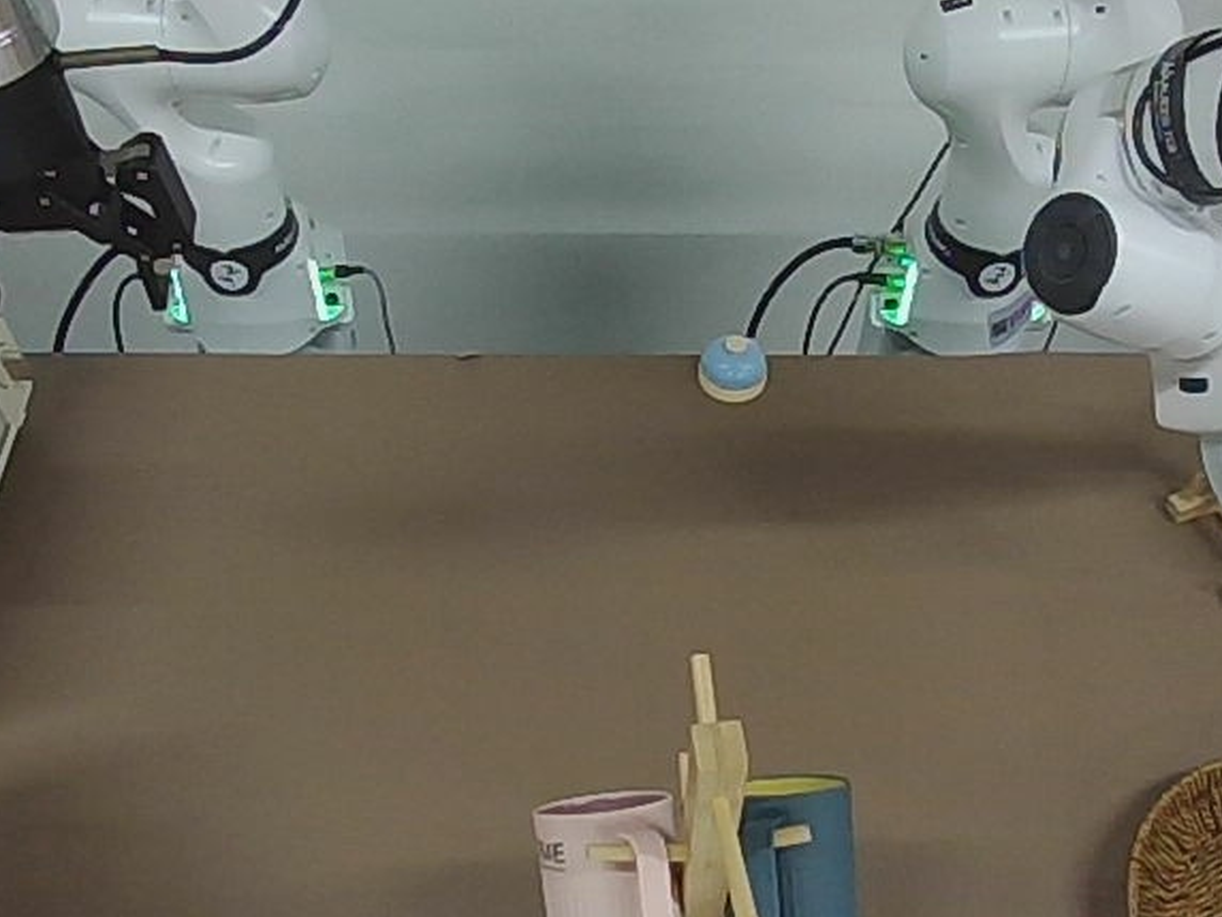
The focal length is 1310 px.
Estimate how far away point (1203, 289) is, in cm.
80.8
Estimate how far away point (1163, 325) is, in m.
0.81
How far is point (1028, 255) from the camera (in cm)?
82.0
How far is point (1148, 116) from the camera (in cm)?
78.7
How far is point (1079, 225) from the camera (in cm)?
78.4
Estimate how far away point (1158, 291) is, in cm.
79.1
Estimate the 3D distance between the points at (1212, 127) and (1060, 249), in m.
0.10
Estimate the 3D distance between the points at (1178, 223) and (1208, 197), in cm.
2.2
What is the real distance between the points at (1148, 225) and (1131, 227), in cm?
1.4
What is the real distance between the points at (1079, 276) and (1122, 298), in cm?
2.8
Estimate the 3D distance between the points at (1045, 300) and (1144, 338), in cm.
6.9
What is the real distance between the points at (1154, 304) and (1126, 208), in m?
0.06
